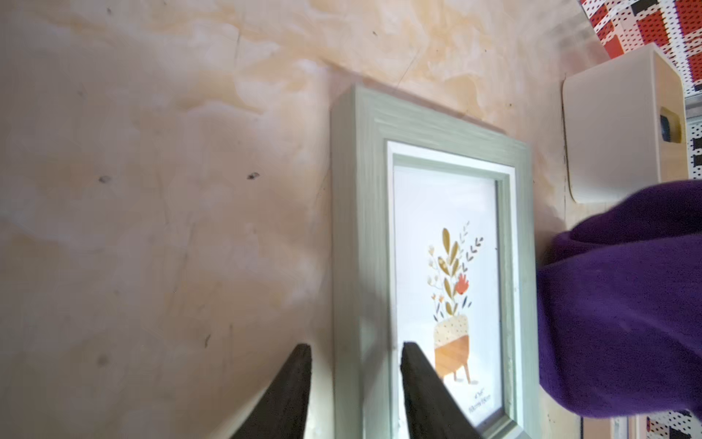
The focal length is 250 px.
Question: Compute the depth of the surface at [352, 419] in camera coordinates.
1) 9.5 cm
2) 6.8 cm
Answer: 1

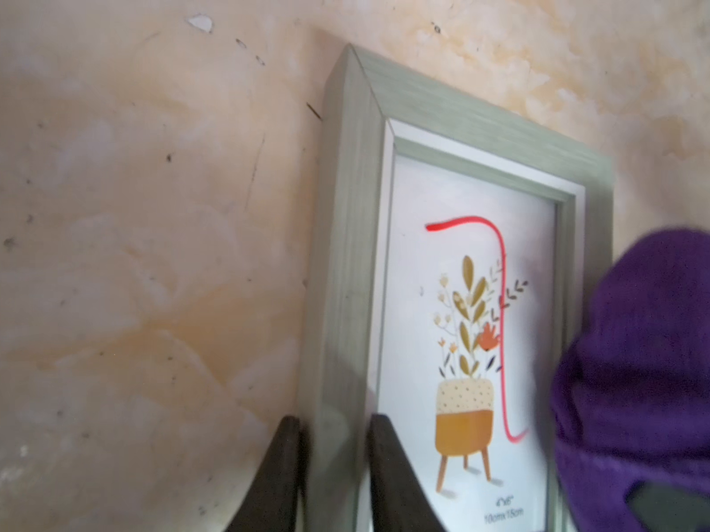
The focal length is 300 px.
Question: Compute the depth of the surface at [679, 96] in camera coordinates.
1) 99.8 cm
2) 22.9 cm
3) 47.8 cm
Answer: 2

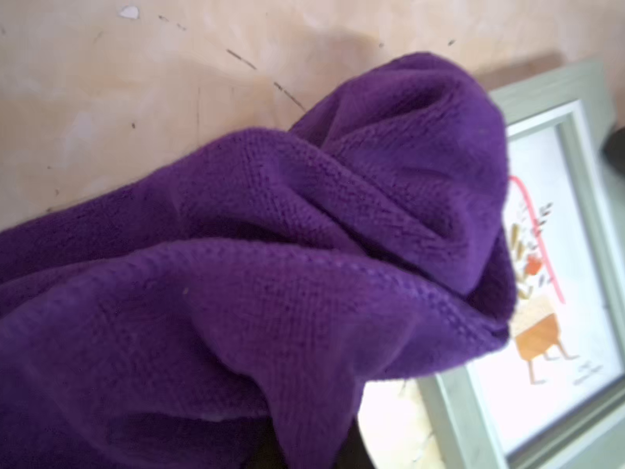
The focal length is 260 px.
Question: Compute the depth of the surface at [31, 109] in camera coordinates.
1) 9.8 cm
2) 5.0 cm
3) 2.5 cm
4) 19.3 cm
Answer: 1

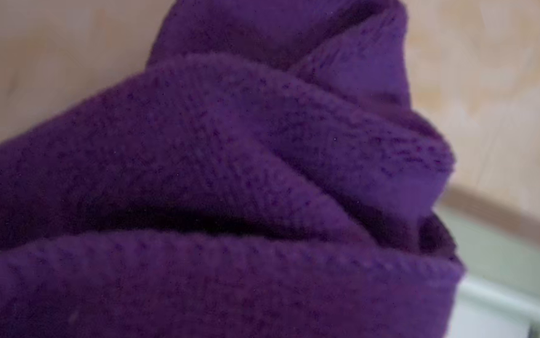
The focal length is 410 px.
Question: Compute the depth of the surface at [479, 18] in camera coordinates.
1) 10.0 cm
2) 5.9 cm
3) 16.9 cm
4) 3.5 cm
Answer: 3

